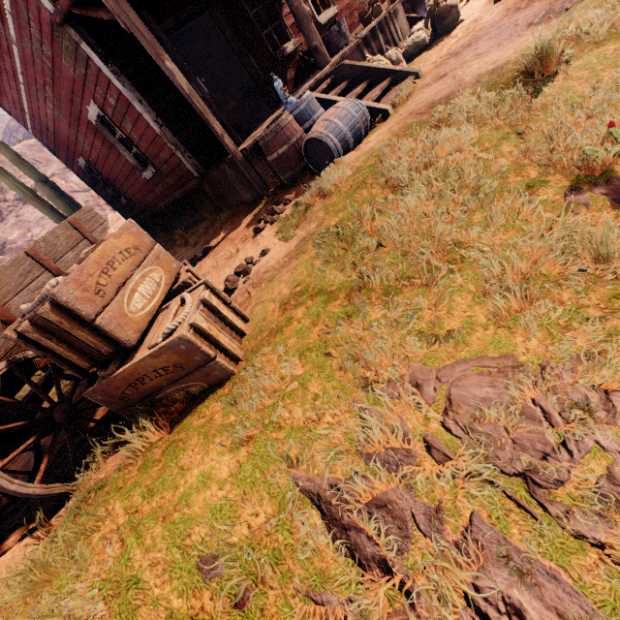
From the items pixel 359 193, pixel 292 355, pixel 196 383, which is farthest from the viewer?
pixel 359 193

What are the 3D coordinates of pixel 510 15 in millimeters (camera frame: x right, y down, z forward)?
(3201, -4705, 4961)

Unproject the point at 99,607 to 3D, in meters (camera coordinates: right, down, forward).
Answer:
(-0.90, 1.28, 1.33)

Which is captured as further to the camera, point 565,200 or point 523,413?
point 565,200

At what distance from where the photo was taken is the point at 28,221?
85.9 feet

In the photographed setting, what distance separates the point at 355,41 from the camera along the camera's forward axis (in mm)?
6570

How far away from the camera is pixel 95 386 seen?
2.27 m

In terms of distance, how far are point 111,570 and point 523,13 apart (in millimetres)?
7745

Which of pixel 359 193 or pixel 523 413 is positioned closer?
pixel 523 413

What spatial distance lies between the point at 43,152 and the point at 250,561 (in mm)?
41674

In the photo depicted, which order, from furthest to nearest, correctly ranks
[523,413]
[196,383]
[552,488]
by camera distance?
[196,383] → [523,413] → [552,488]

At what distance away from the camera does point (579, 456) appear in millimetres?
1380

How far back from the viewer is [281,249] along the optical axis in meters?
3.53

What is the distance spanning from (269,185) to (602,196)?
15.5 feet

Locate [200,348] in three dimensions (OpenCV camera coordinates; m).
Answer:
(-0.71, 0.25, 2.01)

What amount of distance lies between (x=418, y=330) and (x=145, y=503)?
1.80m

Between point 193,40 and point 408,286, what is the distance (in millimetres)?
17468

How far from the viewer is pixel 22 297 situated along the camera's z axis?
2709mm

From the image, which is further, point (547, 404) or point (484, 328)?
point (484, 328)

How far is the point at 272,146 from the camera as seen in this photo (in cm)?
471

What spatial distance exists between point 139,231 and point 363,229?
1.95 metres

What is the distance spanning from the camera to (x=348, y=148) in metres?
4.50

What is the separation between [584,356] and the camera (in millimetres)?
1571
